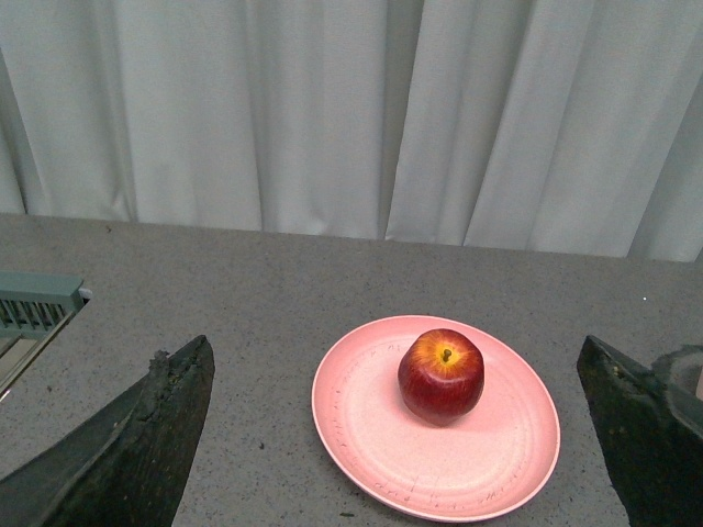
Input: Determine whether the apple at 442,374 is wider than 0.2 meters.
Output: No.
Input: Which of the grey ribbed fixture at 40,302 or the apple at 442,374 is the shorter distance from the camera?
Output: The apple.
